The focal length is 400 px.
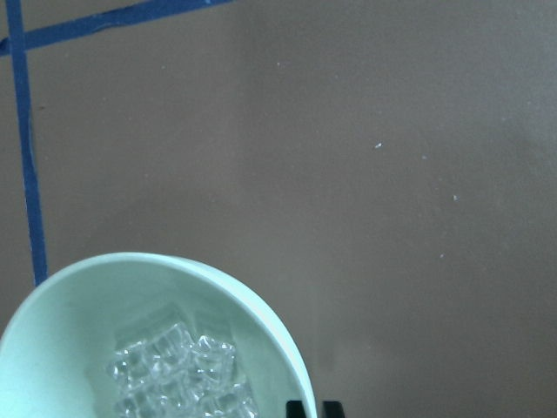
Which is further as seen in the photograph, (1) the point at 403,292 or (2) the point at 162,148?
(2) the point at 162,148

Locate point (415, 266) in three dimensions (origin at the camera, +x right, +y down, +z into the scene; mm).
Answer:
(61, 26, 181)

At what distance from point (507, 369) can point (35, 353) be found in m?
0.21

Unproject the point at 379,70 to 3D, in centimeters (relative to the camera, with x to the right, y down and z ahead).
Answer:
(4.5, -6.2, 18.1)

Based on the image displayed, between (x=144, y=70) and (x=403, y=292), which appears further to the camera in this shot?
(x=144, y=70)

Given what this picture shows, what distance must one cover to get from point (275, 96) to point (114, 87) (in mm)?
87

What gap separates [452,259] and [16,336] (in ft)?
0.65

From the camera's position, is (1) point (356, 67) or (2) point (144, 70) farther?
(2) point (144, 70)

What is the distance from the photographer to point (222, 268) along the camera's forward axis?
0.20 m

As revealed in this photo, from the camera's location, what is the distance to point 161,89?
204mm

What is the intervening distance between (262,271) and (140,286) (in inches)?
2.26

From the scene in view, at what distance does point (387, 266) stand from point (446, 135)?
63 millimetres

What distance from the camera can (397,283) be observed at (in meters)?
0.18

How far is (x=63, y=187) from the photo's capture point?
219mm

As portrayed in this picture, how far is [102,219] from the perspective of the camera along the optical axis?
215 mm

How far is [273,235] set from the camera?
19.4 cm

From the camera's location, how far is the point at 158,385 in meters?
0.20

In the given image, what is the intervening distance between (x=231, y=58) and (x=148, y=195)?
0.08 metres

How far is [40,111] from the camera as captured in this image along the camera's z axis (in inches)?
8.71

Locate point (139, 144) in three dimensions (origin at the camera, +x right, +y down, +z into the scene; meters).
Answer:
(-0.072, -0.033, 0.208)

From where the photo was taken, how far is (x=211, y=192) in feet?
0.66
